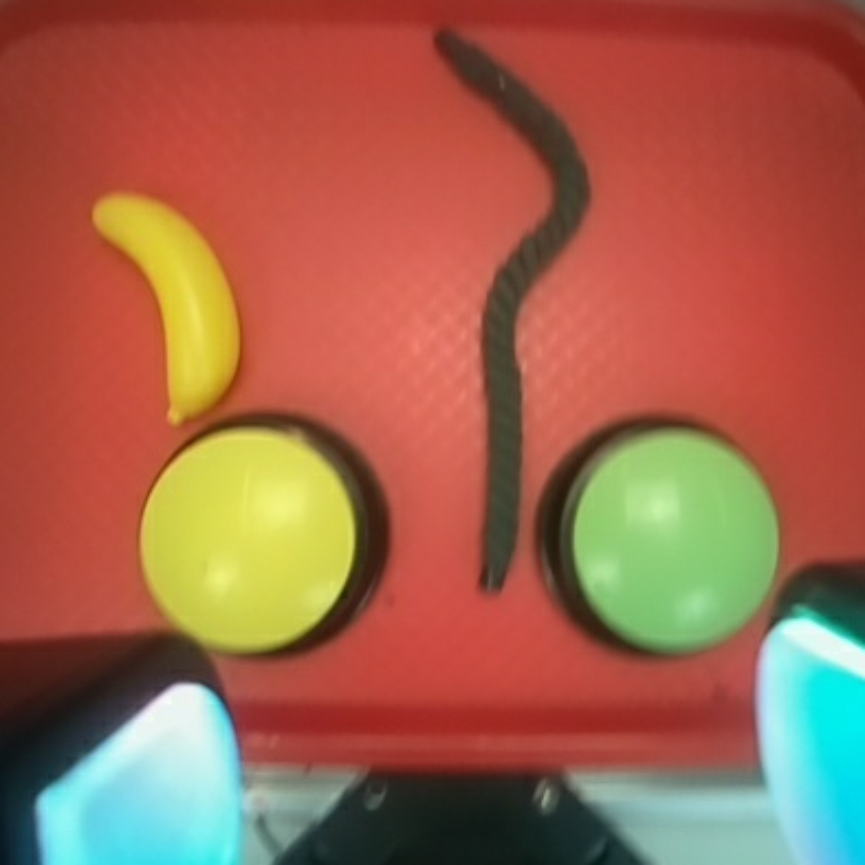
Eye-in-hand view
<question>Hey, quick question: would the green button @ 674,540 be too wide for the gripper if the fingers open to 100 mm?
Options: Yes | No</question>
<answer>No</answer>
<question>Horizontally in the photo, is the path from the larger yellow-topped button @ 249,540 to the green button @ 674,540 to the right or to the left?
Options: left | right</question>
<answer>right</answer>
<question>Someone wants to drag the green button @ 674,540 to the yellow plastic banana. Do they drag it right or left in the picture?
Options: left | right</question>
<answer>left</answer>
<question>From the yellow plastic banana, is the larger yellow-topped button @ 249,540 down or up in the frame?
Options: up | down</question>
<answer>down</answer>
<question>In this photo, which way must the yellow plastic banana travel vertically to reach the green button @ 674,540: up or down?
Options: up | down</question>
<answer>down</answer>
